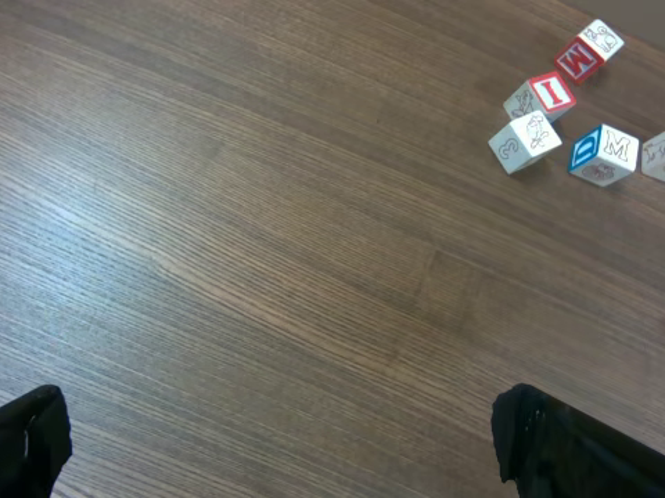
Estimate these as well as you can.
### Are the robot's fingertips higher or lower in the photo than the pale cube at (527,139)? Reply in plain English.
In the photo, the robot's fingertips appear lower than the pale cube at (527,139).

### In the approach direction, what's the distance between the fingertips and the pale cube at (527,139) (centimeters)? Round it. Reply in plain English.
Looking down the gripper's axis, the fingertips are behind the pale cube at (527,139) by 25 cm.

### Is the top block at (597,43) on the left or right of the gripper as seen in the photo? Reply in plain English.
Compared with the jaws, the top block at (597,43) is off to the right.

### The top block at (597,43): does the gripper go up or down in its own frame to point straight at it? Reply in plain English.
To aim directly at the top block at (597,43), the end effector must shift, in its own frame, up.

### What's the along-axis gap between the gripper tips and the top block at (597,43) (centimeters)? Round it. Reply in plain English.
Measured along the approach axis, the fingertips are short of the top block at (597,43) by 32 cm.

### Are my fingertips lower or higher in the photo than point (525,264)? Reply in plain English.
The fingertips are lower in the photo.

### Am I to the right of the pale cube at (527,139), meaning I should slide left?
No

